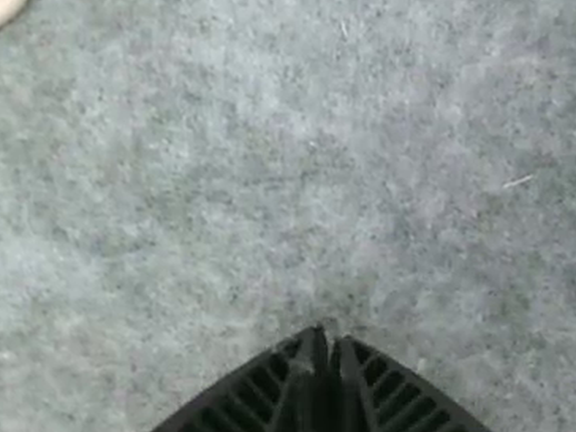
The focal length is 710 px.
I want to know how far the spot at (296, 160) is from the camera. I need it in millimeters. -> About 148 millimeters.
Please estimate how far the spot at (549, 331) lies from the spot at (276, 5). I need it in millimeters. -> Best guess: 90 millimeters.
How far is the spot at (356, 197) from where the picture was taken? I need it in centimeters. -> Depth: 14.8 centimeters.
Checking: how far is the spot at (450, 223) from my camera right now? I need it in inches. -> It's roughly 5.8 inches from the lens.
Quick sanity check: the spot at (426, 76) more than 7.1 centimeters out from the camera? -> yes
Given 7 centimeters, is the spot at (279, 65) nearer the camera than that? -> no
